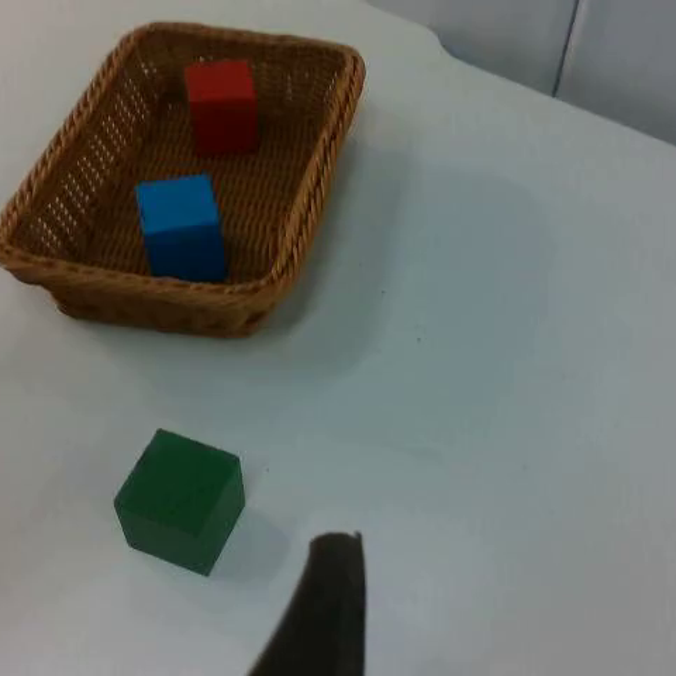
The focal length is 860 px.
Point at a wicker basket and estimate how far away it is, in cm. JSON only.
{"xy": [65, 235], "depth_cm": 59.0}
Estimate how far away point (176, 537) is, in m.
0.434
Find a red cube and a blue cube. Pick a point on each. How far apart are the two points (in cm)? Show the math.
Red cube: at (218, 85), depth: about 64.1 cm
Blue cube: at (178, 207), depth: about 55.1 cm
Offset in the image plane: about 10.8 cm
Depth offset = 64.1 - 55.1 = 9.0 cm
Distance = sqrt(offset in the image plane^2 + depth offset^2) = sqrt(10.8^2 + 9.0^2) = 14.1 cm
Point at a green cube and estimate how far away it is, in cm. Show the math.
Pixel: (180, 499)
Edge pixels: (153, 554), (207, 446)
Apparent size = sqrt((207 - 153)^2 + (554 - 446)^2) = 121 px
Physical size: about 6.5 cm
Distance = focal length * physical size / apparent size = 860 * 6.5 / 121 = 46.2 cm
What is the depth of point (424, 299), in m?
0.588
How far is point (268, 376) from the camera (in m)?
0.545
